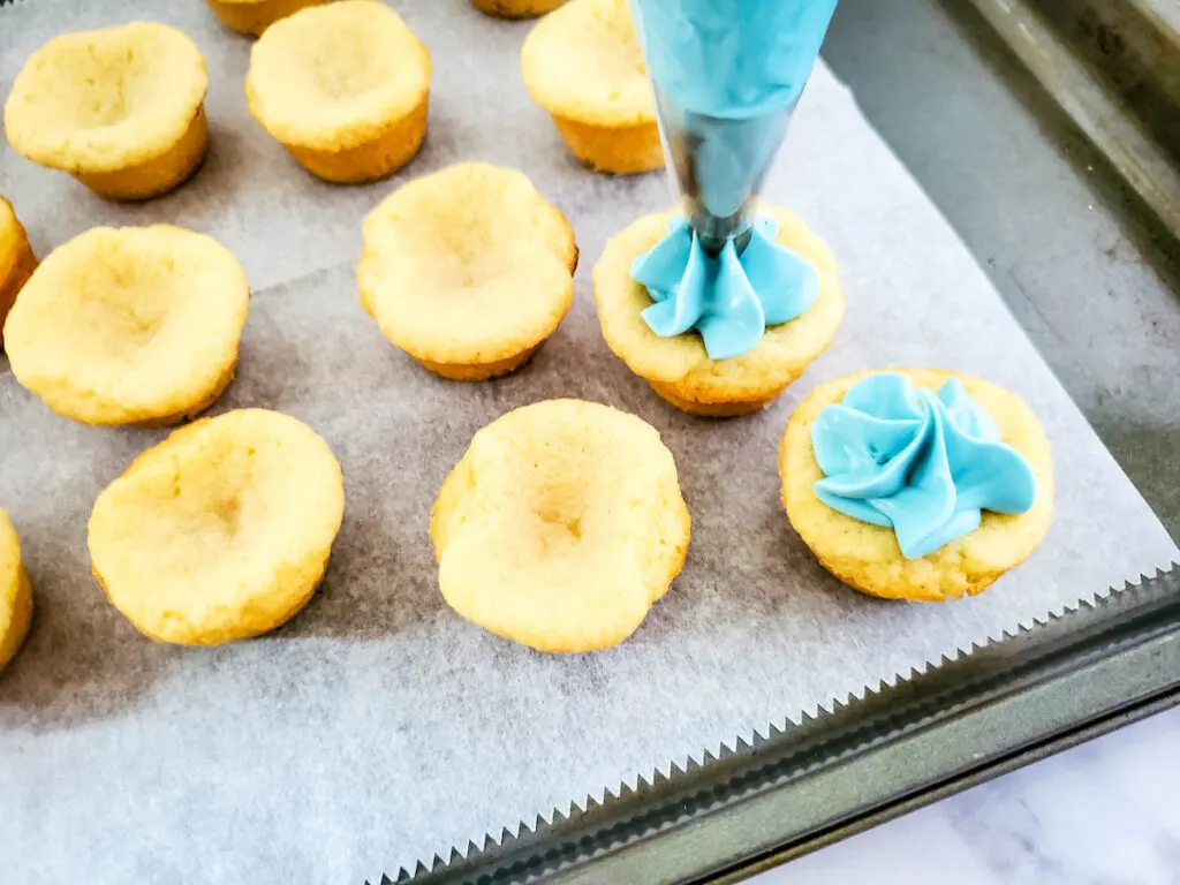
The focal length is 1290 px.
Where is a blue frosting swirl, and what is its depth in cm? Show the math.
Pixel: (916, 461)
Opposite edges: (812, 429), (1034, 497)
Apparent size = √((1034 - 812)² + (497 - 429)²) = 232 px
True size ≈ 4.3 cm
Depth = focal length · true size / apparent size = 1290 · 4.3 / 232 = 23.9 cm
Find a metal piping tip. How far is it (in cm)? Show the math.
Pixel: (720, 166)
Opposite edges: (715, 116), (739, 249)
Apparent size = √((739 - 715)² + (249 - 116)²) = 135 px
True size ≈ 2.2 cm
Depth = focal length · true size / apparent size = 1290 · 2.2 / 135 = 21.0 cm
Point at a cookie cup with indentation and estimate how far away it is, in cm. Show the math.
Pixel: (880, 544)
Opposite edges: (784, 504), (1050, 506)
Apparent size = √((1050 - 784)² + (506 - 504)²) = 266 px
True size ≈ 5.0 cm
Depth = focal length · true size / apparent size = 1290 · 5.0 / 266 = 24.2 cm
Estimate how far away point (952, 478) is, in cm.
23.4
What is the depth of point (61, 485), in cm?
27.0
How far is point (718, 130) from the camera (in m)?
0.203
